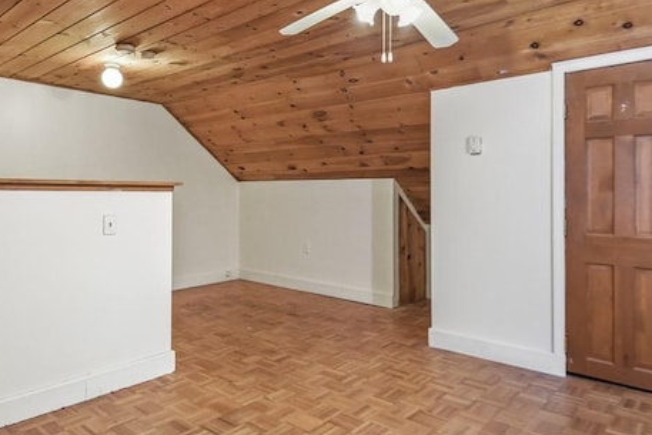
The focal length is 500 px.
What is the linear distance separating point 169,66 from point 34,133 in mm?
1515

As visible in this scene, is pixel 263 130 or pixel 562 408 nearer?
pixel 562 408

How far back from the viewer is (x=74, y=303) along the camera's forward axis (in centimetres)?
260

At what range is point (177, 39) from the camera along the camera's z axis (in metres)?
2.97

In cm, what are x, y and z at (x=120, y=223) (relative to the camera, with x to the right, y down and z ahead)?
(-116, 3, 277)

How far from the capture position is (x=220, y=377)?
117 inches

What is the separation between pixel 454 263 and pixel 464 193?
1.61ft

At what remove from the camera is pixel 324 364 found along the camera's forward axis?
10.5 feet

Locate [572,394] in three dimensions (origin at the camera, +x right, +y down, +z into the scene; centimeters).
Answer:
(133, 95, 277)

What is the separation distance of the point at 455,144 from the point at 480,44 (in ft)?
2.47

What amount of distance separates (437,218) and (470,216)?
25 cm

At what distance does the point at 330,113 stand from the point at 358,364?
1974mm

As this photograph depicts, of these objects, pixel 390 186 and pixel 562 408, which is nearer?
pixel 562 408

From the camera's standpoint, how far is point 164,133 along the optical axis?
5.15m

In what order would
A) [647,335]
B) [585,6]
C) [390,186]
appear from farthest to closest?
[390,186], [647,335], [585,6]

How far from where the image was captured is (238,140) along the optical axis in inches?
200

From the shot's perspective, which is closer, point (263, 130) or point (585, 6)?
point (585, 6)

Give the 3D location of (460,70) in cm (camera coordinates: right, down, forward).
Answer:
(84, -93, 312)

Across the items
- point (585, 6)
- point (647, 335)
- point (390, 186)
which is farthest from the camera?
point (390, 186)

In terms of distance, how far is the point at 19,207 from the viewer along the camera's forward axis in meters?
2.38

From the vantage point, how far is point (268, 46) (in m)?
3.06

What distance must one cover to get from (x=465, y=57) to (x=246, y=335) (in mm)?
2501

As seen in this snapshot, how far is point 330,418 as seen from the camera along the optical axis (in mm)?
2456
